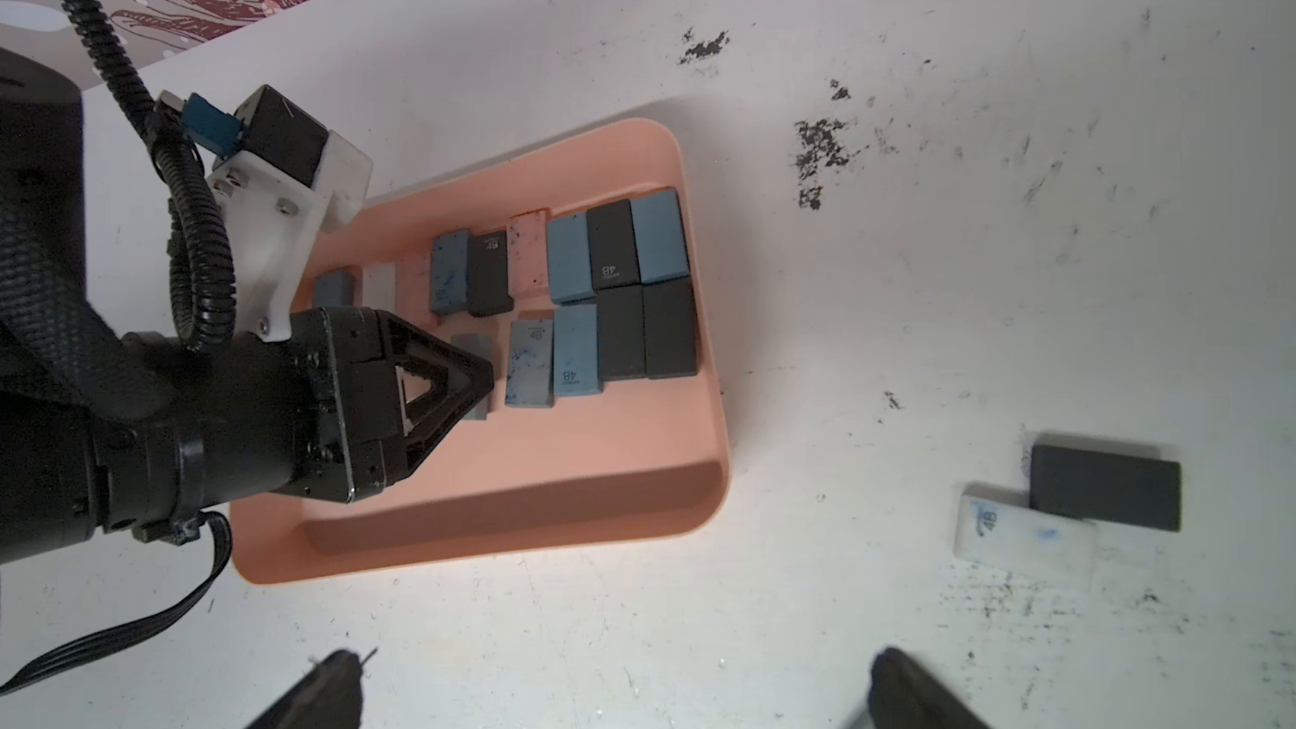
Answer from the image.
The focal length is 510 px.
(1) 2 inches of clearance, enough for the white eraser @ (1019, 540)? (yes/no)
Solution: Yes
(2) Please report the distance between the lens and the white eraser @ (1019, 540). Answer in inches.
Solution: 8.1
